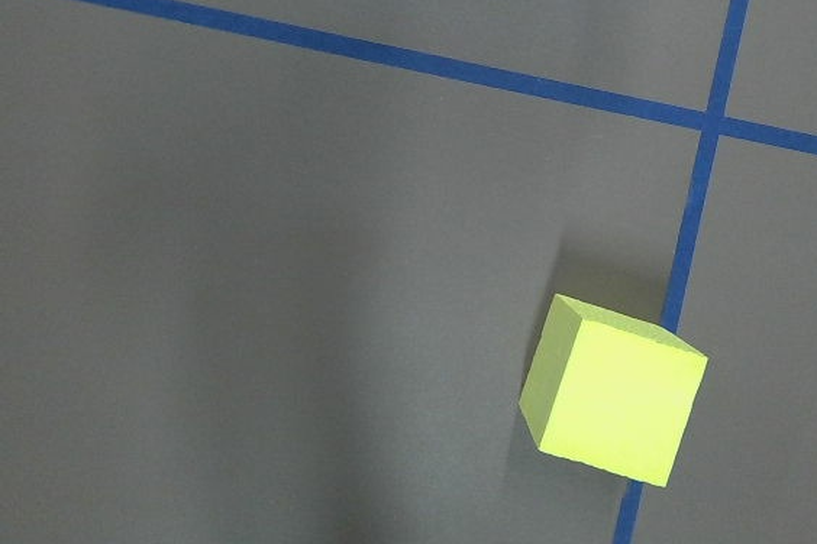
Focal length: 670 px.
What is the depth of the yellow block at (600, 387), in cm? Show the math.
True span ≈ 7.6 cm
Endpoints: (532, 365), (688, 417)
Span in the image = √((688 − 532)² + (417 − 365)²) = 164 px
Distance from the camera = focal length × true span ÷ span in the image = 670 × 7.6 ÷ 164 = 31.0 cm
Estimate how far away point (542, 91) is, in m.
0.348
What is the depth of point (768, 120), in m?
0.357
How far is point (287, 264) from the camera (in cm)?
34.3
